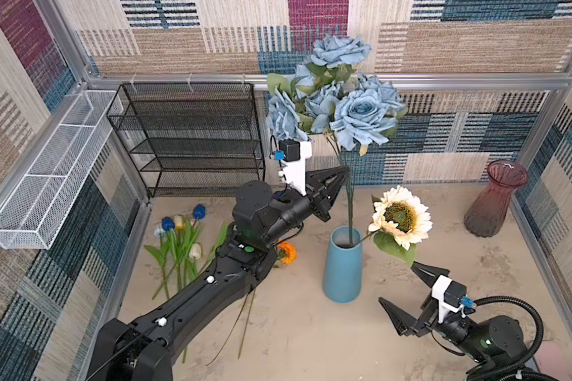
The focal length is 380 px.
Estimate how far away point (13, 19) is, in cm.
74.1
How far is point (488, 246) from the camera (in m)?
1.10
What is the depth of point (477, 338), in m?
0.64
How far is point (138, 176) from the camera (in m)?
1.20
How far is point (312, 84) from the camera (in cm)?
62.7
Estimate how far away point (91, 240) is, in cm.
98.1
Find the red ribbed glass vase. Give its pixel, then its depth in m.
(486, 218), 1.069 m
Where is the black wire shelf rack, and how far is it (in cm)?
(183, 140), 112.1 cm
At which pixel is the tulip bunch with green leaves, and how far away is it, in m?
(178, 246), 1.066 m
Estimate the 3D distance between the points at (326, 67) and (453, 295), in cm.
41.7
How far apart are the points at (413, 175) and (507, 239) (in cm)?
34.8
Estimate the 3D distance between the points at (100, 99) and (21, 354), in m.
0.60
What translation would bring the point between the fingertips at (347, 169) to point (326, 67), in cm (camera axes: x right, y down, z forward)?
-4.2, -14.5, -10.4
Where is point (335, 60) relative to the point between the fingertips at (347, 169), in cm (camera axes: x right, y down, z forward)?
-2.8, -14.8, -12.3
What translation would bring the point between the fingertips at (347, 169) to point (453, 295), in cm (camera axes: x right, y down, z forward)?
16.2, 21.8, -9.4
